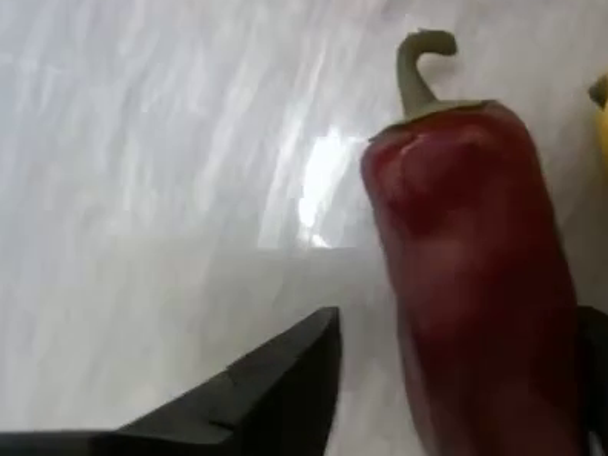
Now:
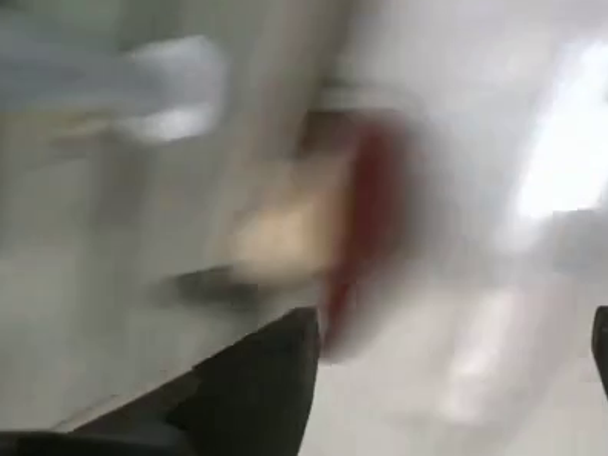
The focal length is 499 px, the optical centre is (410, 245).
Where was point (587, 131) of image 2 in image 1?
out of view
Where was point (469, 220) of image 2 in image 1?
out of view
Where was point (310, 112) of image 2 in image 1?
out of view
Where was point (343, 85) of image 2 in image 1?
out of view
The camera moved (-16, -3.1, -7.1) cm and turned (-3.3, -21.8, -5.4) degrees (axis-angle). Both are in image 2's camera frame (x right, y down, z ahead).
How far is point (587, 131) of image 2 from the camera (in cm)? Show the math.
Same point in image 1: out of view, so can't triangulate
Depth ≈ 23.9 cm
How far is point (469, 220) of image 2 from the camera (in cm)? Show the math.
Same point in image 1: out of view, so can't triangulate
Depth ≈ 26.6 cm
